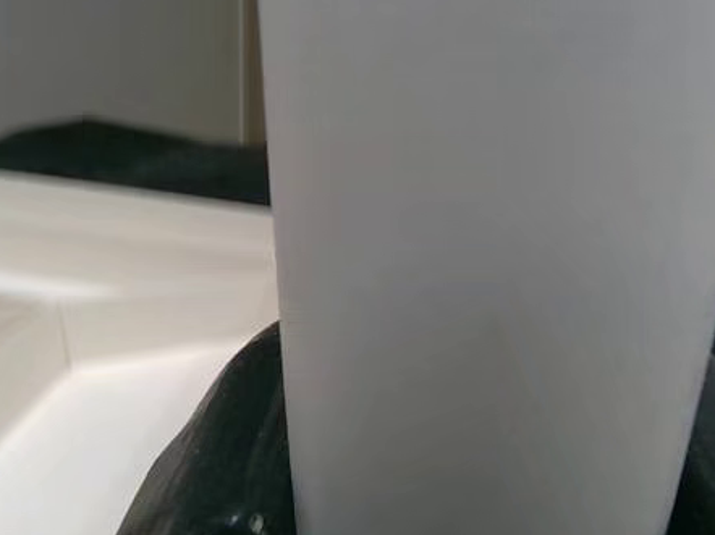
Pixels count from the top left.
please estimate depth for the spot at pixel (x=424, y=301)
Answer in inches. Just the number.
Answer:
2.1
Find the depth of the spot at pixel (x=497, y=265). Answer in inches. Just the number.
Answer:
2.0
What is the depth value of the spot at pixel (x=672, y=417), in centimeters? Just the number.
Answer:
5.4
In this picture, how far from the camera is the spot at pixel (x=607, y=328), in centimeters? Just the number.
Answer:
5.2
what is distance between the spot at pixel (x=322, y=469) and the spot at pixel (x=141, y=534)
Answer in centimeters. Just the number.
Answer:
1.7
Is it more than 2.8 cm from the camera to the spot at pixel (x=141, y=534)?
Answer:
yes
